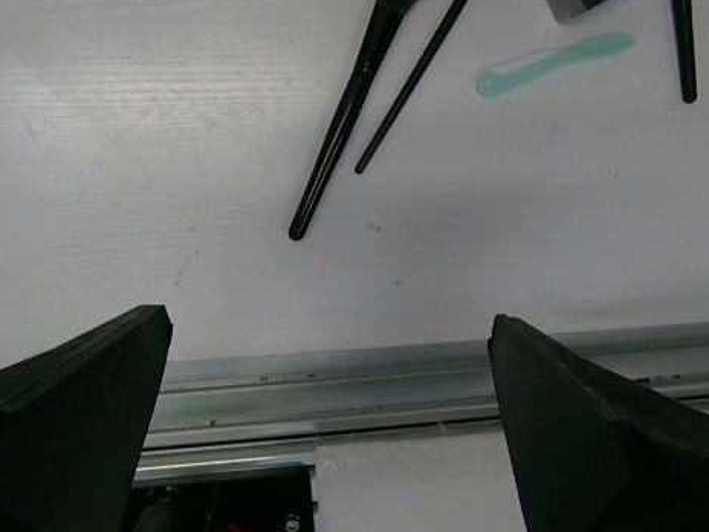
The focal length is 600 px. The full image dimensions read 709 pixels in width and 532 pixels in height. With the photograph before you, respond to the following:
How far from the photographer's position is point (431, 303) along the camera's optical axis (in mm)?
407

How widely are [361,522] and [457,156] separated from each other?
0.266 meters

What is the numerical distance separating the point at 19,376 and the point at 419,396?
14.34 inches

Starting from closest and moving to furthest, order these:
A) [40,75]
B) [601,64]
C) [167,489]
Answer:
[40,75], [601,64], [167,489]

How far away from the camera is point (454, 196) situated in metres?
0.391

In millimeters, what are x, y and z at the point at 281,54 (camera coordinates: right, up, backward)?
(-44, 129, -362)

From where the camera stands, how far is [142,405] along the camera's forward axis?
0.134 meters

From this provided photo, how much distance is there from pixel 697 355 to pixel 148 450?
1.345 ft

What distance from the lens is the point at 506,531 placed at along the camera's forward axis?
44.7cm

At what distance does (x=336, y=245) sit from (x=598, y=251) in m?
0.178

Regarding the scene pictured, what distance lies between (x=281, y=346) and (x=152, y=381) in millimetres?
267

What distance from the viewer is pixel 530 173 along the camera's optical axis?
392 millimetres

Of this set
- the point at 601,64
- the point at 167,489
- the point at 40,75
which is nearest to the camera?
the point at 40,75

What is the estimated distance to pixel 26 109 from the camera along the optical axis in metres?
0.358

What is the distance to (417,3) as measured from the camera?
36.2 cm

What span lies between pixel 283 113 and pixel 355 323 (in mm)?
144

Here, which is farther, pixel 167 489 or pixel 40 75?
pixel 167 489

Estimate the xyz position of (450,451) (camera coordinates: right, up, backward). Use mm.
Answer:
(68, -132, -428)

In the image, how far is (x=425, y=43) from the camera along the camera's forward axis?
0.367 m

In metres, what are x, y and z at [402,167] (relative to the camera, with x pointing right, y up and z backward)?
(0.031, 0.063, -0.384)

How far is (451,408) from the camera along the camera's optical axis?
443mm

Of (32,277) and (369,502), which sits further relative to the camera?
(369,502)

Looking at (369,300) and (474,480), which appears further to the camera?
(474,480)
